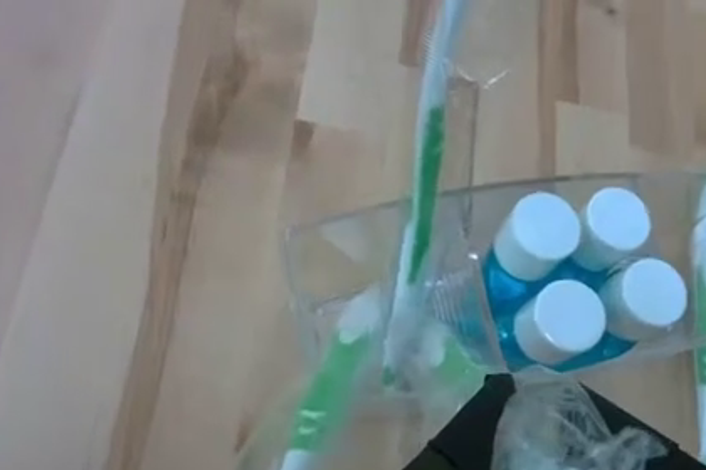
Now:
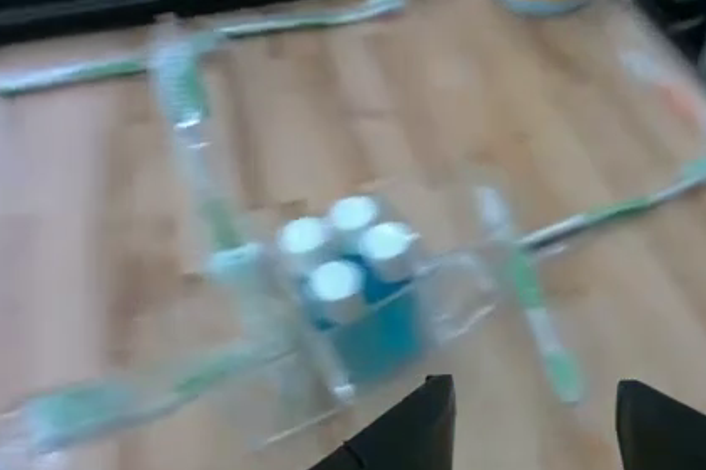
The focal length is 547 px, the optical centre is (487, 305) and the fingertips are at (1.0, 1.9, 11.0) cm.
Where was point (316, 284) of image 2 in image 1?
[544, 322]
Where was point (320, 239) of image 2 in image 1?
[569, 251]
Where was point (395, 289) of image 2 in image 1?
[619, 348]
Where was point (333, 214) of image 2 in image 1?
[592, 204]
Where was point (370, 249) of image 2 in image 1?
[630, 296]
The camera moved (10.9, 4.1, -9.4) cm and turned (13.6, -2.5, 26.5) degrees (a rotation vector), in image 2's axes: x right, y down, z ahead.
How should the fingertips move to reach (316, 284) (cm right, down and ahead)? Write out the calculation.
Match in image 1: (544, 322)
Lens distortion: small
With the camera's turn undone = (544, 322) rotated by (-13.6, 2.5, -26.5) degrees = (602, 417)
Shift in x = 602 − 316 = 286 px
Pixels from centre = 602 − 487 = 115 px
Depth = (focal length × move right − pixels from centre × move ahead) ÷ shift = (547 × 10.9 − 115 × (-9.4)) ÷ 286 = (5962.3 − (-1081)) ÷ 286 = 7043.3 ÷ 286 = 24.6 cm
Right of the camera = (x − centre x) × depth ÷ focal length = (316 − 487) × 24.6 ÷ 547 = -7.7 cm
Down from the camera = (y − centre y) × depth ÷ focal length = (284 − 305) × 24.6 ÷ 547 = -0.9 cm
From the fingertips = (right, down, depth) − fingertips = (-7.7, -0.9, 24.6) − (1.0, 1.9, 11.0) = (-8.7, -2.8, 13.6) cm
Between the fingers? no
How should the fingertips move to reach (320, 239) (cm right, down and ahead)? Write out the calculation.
Match in image 1: (569, 251)
Lens distortion: small
With the camera's turn undone = (569, 251) rotated by (-13.6, 2.5, -26.5) degrees = (589, 340)
Shift in x = 589 − 320 = 269 px
Pixels from centre = 589 − 487 = 102 px
Depth = (focal length × move right − pixels from centre × move ahead) ÷ shift = (547 × 10.9 − 102 × (-9.4)) ÷ 269 = (5962.3 − (-958.8)) ÷ 269 = 6921.1 ÷ 269 = 25.7 cm
Right of the camera = (x − centre x) × depth ÷ focal length = (320 − 487) × 25.7 ÷ 547 = -7.8 cm
Down from the camera = (y − centre y) × depth ÷ focal length = (239 − 305) × 25.7 ÷ 547 = -3.1 cm
From the fingertips = (right, down, depth) − fingertips = (-7.8, -3.1, 25.7) − (1.0, 1.9, 11.0) = (-8.8, -5.0, 14.7) cm
Between the fingers? no
